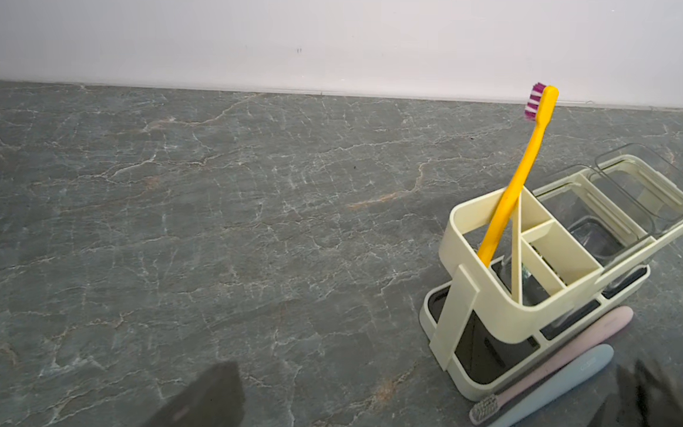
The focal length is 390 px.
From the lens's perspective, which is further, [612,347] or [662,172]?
[662,172]

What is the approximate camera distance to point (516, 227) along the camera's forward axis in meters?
0.249

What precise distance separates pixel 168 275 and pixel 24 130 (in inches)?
9.42

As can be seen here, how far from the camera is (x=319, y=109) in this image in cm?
51.0

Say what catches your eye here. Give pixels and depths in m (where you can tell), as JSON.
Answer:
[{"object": "blue toothbrush", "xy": [540, 401], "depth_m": 0.286}, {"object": "cream toothbrush holder", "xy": [558, 266]}, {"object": "yellow toothbrush", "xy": [518, 180], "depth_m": 0.257}, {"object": "pink toothbrush", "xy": [576, 343], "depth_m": 0.313}]

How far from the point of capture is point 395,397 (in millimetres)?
291

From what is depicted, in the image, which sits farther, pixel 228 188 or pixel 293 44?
pixel 293 44

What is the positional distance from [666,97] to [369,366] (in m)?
0.696

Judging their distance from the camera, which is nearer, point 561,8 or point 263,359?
point 263,359

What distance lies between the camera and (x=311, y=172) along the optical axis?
436 mm

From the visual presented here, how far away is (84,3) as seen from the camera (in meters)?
0.484

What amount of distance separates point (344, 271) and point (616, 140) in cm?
44.2

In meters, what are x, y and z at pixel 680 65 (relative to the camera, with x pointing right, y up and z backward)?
(0.576, 0.233, -0.553)

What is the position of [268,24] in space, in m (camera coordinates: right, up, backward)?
(-0.088, 0.223, -0.505)

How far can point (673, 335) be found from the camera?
1.039ft

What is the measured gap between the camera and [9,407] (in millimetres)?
296

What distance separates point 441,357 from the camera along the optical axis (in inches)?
11.71

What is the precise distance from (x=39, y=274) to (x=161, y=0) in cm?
30.0
